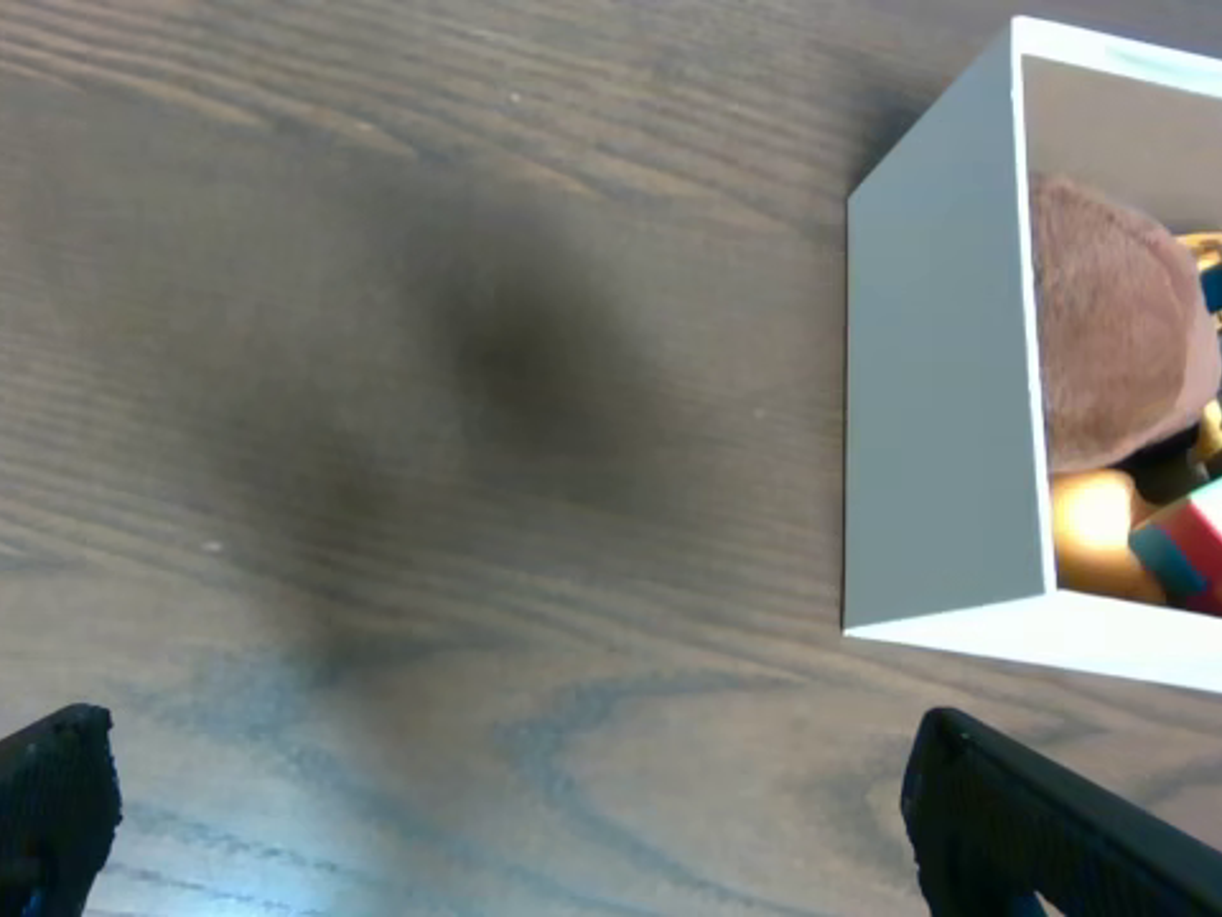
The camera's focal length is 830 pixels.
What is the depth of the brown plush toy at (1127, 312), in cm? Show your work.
Actual size ≈ 7.8 cm
Opposite edges: (1120, 204), (1136, 448)
Size in the image = √((1136 − 1120)² + (448 − 204)²) = 245 px
Distance = focal length × actual size ÷ size in the image = 830 × 7.8 ÷ 245 = 26.4 cm
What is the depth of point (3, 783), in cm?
7.6
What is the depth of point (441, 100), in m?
0.342
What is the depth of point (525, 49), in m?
0.354
